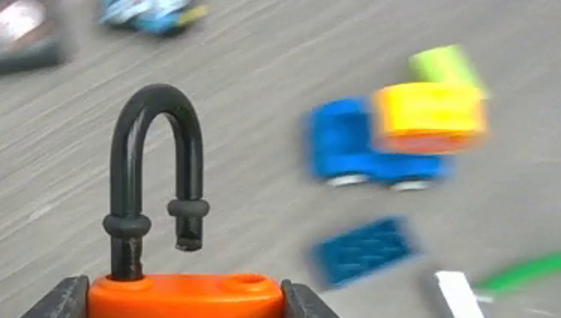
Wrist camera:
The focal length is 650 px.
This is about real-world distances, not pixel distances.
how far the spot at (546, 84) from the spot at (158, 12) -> 31.9 centimeters
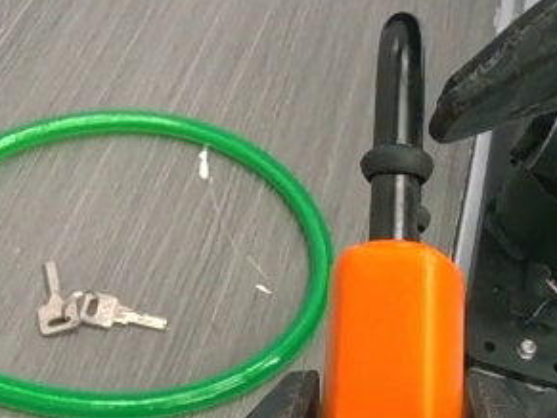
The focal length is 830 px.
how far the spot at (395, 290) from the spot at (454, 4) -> 55.5 centimeters
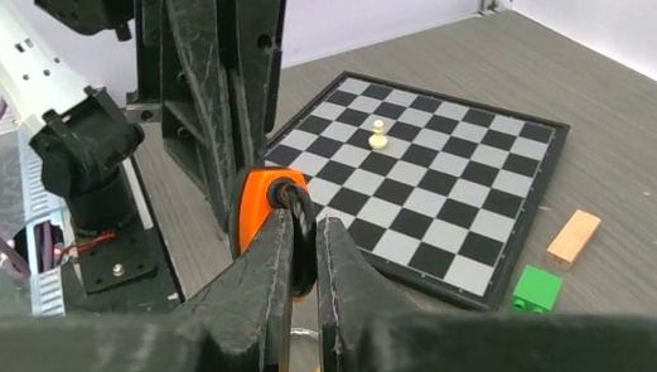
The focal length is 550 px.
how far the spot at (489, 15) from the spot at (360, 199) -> 56.2 centimeters
